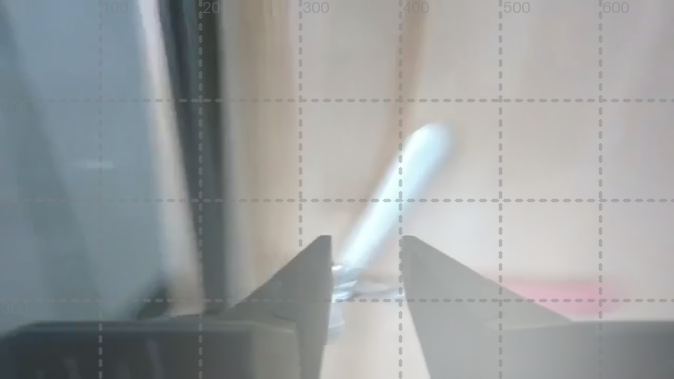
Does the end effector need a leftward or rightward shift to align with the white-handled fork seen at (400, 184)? right
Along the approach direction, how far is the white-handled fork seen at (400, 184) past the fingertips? 0.056 meters
